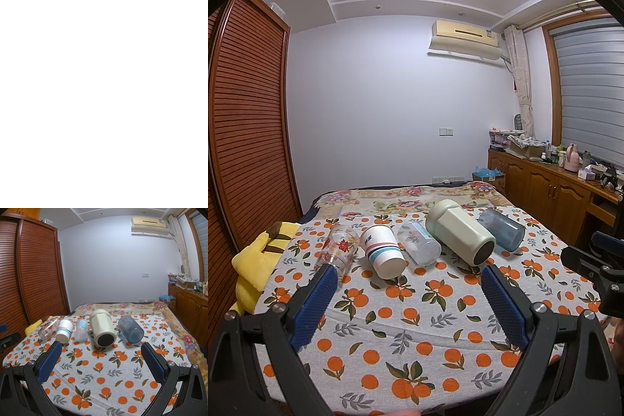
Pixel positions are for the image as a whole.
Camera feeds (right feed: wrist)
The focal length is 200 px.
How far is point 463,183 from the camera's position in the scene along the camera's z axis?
1.63 m

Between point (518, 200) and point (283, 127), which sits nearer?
point (283, 127)

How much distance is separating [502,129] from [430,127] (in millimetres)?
1009

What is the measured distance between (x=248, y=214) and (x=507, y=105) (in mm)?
2863

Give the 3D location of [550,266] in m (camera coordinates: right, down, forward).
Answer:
(0.281, 0.120, 0.326)

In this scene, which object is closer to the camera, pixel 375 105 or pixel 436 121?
pixel 375 105

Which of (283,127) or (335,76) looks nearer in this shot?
(283,127)

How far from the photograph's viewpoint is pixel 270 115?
2.686 ft

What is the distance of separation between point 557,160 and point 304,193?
2.90 metres

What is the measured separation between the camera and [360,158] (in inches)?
84.55

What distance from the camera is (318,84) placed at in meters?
1.70

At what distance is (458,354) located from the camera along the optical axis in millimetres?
190

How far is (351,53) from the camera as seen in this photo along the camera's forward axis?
1.62 meters

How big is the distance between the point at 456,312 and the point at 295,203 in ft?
4.36

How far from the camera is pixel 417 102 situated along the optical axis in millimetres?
2009

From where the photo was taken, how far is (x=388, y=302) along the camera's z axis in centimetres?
27.3

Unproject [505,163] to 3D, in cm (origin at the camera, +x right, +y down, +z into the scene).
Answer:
(101.5, -51.0, 203.5)
